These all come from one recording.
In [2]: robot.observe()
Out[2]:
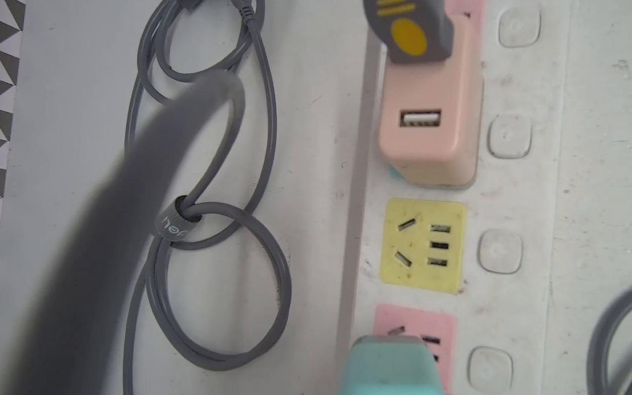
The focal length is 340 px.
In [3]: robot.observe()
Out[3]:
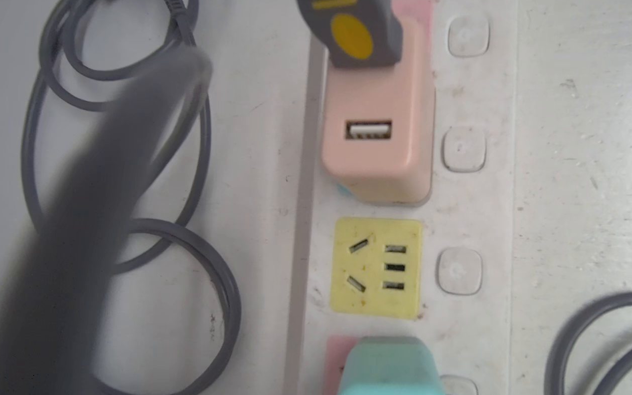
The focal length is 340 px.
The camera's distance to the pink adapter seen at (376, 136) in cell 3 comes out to 10.2 cm.
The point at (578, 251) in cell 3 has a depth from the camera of 12.3 cm.
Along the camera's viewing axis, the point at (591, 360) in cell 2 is 11.8 cm out.
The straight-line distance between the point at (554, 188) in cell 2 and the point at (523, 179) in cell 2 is 1.2 cm.
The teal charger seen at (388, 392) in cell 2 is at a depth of 6.9 cm.
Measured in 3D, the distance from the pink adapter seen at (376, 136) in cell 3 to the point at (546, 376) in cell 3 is 11.5 cm.
